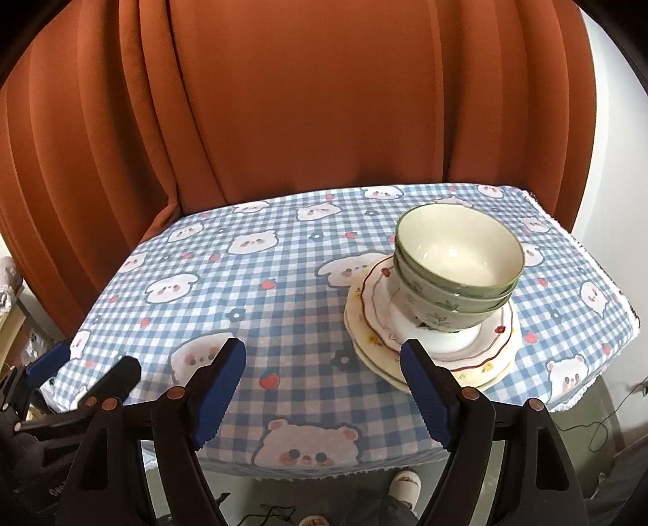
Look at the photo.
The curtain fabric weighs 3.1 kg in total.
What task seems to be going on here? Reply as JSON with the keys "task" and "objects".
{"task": "stacking or handling dishes", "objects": ["bowls", "plates"]}
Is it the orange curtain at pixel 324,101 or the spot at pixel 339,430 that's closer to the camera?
the spot at pixel 339,430
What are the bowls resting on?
The bowls are resting on a stack of plates.
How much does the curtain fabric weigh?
3.1 kg
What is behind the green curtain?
The curtain is orange-brown, not green; what's behind it can't be seen.
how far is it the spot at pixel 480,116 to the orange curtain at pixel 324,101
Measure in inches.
16.4 inches
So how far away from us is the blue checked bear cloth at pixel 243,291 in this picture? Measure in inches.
14.2 inches
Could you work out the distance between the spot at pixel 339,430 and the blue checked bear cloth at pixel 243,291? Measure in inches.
9.5 inches
